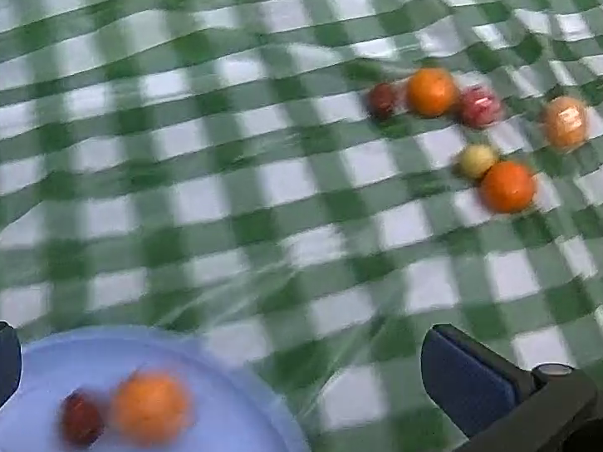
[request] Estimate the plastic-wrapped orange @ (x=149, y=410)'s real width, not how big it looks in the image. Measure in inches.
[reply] 1.5
